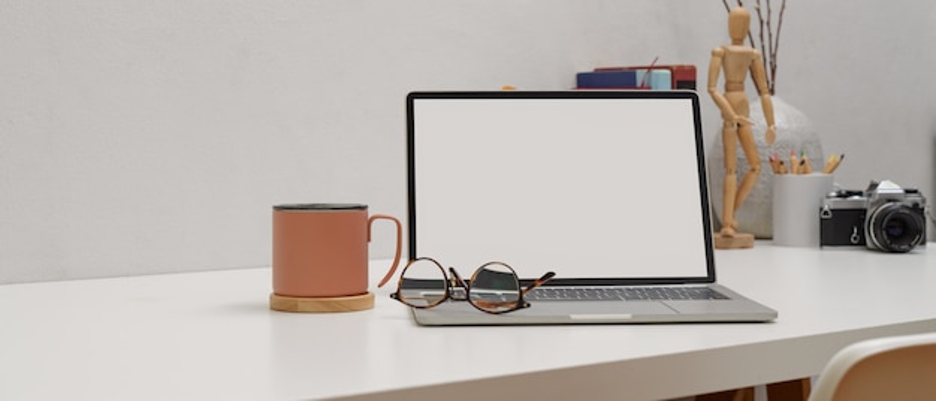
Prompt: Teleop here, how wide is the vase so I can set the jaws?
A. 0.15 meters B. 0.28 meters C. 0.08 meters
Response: A. 0.15 meters

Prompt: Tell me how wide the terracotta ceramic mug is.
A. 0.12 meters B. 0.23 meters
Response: A. 0.12 meters

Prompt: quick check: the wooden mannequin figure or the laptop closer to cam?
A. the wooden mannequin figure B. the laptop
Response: B. the laptop

